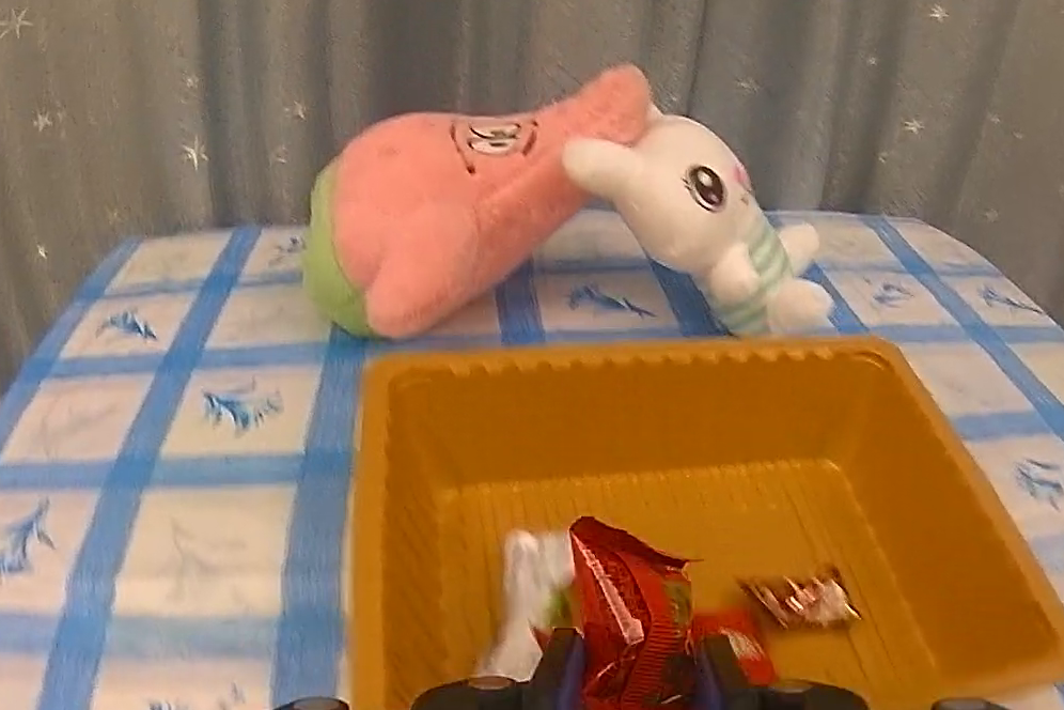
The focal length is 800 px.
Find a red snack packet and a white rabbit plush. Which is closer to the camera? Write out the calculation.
Red snack packet: at (632, 592), depth ≈ 15.3 cm
White rabbit plush: at (679, 191), depth ≈ 43.9 cm
Comparison: 15.3 < 43.9
Closer to the camera: red snack packet
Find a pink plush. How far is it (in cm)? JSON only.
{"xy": [431, 206], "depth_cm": 42.9}
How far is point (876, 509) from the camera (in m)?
0.40
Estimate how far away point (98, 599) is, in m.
0.31
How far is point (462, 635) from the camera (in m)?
0.33
